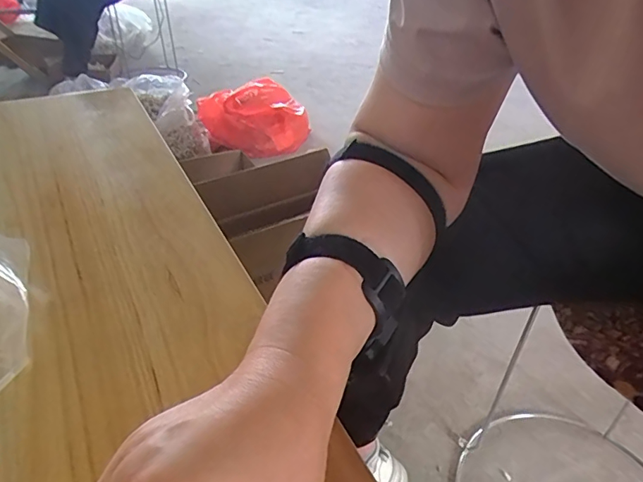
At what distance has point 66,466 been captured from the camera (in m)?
0.250

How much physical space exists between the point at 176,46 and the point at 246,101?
0.910m

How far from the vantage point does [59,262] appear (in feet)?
1.242

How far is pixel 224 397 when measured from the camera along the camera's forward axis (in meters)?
0.206

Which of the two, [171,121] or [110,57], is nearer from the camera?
[171,121]

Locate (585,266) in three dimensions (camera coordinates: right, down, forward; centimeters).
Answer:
(24.2, 2.4, 43.6)

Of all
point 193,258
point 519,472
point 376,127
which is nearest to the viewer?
point 376,127

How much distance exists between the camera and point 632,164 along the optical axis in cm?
25.1

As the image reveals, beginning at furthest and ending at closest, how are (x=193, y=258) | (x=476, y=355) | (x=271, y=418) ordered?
(x=476, y=355) → (x=193, y=258) → (x=271, y=418)

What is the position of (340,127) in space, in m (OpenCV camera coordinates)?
(0.076, -0.443, 1.863)

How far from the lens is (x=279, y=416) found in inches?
7.66

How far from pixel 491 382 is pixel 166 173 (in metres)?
0.721

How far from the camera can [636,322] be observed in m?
0.451

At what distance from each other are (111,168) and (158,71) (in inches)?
81.50

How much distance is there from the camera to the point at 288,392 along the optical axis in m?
0.203

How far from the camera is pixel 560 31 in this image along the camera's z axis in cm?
22.7

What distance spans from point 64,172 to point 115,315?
24.0cm

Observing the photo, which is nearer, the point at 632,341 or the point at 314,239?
the point at 314,239

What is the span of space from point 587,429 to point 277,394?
0.834m

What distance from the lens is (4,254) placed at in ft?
1.159

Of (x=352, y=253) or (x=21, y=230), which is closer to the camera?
(x=352, y=253)

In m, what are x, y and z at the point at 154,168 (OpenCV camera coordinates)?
(-0.180, -0.079, 0.513)

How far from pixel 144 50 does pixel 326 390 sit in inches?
99.06
